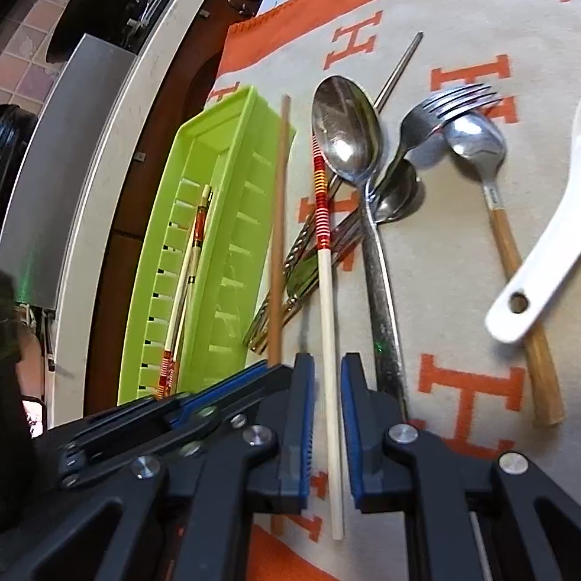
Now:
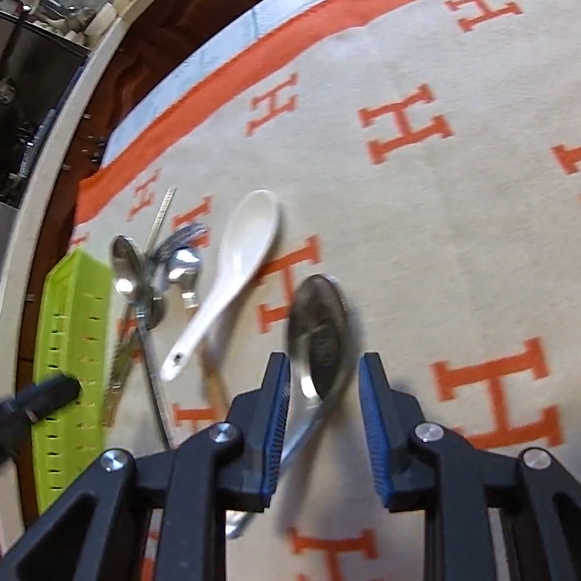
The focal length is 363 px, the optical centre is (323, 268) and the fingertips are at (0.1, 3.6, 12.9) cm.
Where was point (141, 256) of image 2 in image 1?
[376, 113]
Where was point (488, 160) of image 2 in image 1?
out of view
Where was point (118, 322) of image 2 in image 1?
[305, 202]
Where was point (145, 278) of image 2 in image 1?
[383, 145]
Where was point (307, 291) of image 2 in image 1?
out of view
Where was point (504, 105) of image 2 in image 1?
out of view
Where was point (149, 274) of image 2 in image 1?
[399, 142]
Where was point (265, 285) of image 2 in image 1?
out of view
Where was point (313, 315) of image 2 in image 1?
out of view
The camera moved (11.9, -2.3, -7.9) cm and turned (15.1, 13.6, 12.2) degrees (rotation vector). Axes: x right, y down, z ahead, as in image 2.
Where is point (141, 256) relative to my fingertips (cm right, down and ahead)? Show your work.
Match in image 1: (376, 113)
Lens distortion: too large to triangulate
Estimated depth: about 27.0 cm
Right of the camera: about -14.8 cm
Down from the camera: about -1.0 cm
Offset = (right, down, depth) - fingertips = (-14.8, -1.0, 27.0) - (0.1, 3.6, 12.9) = (-14.9, -4.6, 14.1) cm
Between the fingers? no
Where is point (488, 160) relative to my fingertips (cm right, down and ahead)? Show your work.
Match in image 1: out of view, so can't triangulate
Estimated depth: about 15.1 cm
Right of the camera: about 7.7 cm
Down from the camera: about -5.0 cm
Offset = (right, down, depth) - fingertips = (7.7, -5.0, 15.1) - (0.1, 3.6, 12.9) = (7.6, -8.6, 2.2) cm
Between the fingers? no
